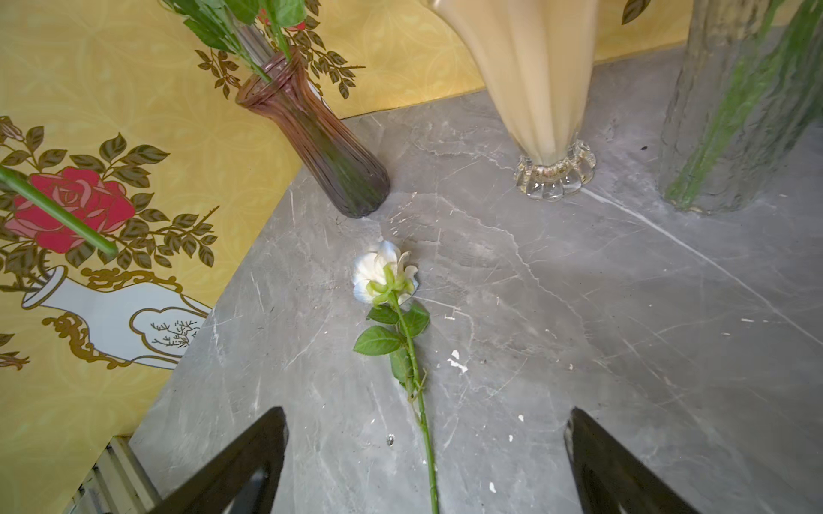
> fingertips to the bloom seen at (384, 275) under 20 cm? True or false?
False.
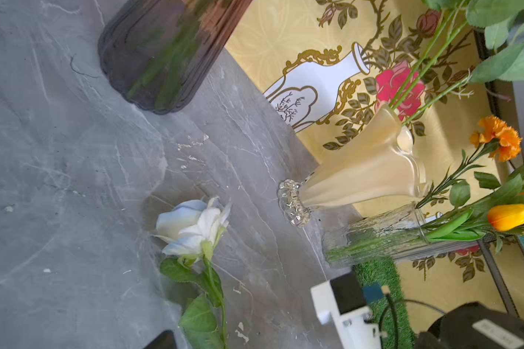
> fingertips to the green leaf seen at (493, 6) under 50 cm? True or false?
True.
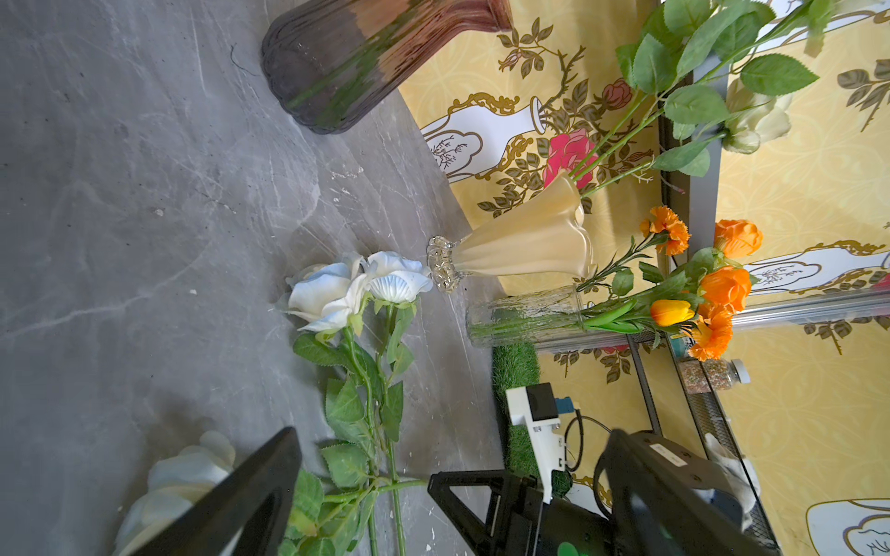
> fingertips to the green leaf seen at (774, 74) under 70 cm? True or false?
True.
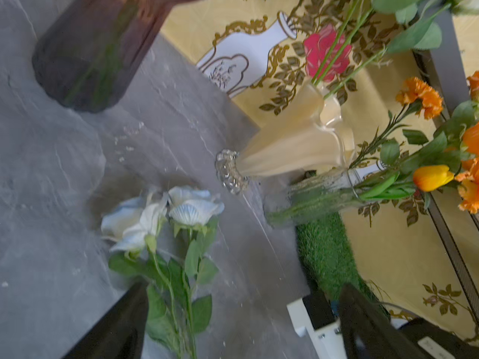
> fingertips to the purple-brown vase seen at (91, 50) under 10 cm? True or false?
False.
